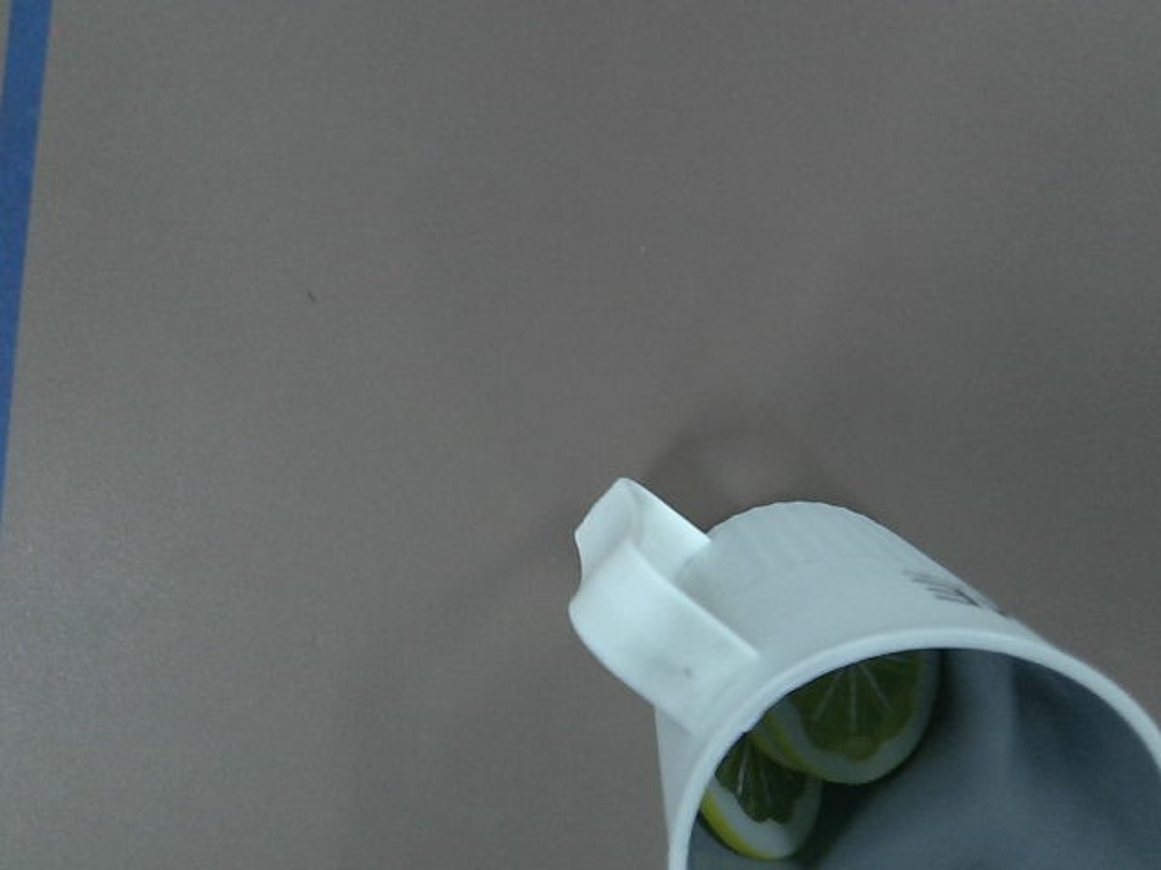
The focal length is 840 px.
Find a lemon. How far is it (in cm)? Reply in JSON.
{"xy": [853, 724], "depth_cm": 19.3}
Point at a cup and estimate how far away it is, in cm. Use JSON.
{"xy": [853, 580], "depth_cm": 16.3}
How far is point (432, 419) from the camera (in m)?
0.217
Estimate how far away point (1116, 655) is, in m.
0.225
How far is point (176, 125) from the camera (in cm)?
20.7
